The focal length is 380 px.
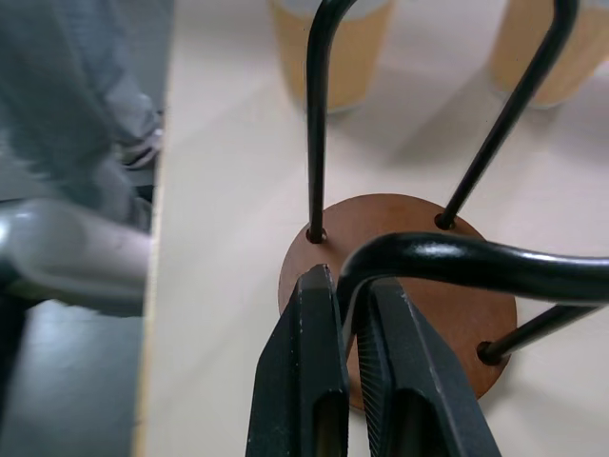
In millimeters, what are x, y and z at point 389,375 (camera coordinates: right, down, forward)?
(15, 25, 63)

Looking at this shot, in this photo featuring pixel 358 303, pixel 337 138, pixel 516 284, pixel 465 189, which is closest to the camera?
pixel 516 284

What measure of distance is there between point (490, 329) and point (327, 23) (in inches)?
4.93

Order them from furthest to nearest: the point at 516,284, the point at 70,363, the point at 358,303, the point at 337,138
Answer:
1. the point at 70,363
2. the point at 337,138
3. the point at 358,303
4. the point at 516,284

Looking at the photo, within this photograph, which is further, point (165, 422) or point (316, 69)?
point (165, 422)

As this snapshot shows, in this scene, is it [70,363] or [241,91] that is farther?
[70,363]

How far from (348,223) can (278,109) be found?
96mm

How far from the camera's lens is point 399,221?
17.9 cm

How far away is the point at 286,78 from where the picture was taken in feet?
0.701

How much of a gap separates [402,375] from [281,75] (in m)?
0.224

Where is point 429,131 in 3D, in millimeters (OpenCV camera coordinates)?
(78, -57, 224)

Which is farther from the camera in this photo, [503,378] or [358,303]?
[503,378]

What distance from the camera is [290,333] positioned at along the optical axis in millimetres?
71

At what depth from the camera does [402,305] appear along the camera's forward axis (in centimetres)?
7.5

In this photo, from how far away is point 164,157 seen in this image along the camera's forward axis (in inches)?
8.63

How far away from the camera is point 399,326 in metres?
0.070

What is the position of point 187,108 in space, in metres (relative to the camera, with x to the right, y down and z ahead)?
(-0.071, -0.076, 0.235)

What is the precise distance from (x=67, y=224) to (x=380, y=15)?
314mm

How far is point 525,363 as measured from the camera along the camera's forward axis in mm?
157

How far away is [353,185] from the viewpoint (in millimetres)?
205

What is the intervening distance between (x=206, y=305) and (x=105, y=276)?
24.1 centimetres

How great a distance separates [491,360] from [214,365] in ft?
0.379

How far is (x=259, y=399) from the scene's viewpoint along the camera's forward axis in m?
0.061
